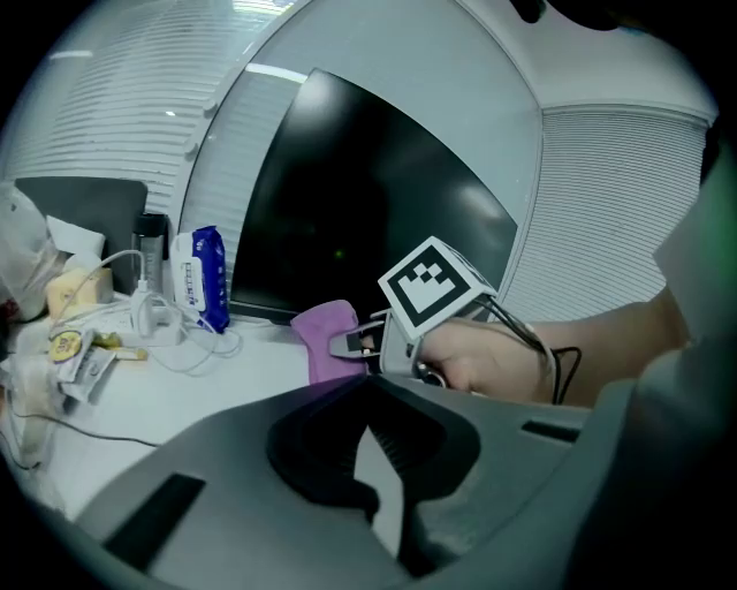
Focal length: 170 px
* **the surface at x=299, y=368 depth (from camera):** 11 in
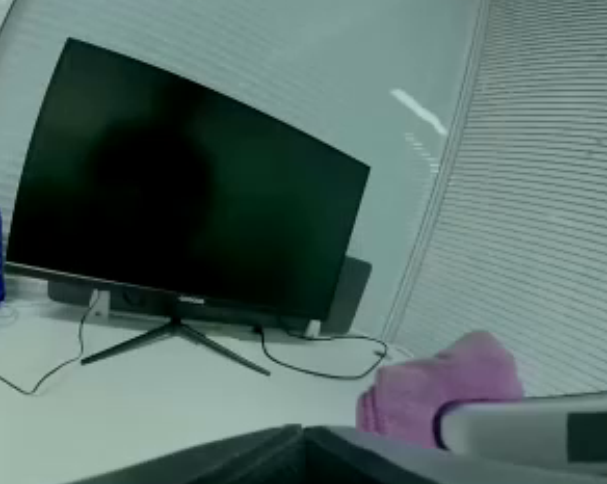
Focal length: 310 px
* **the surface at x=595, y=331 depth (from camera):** 24 in
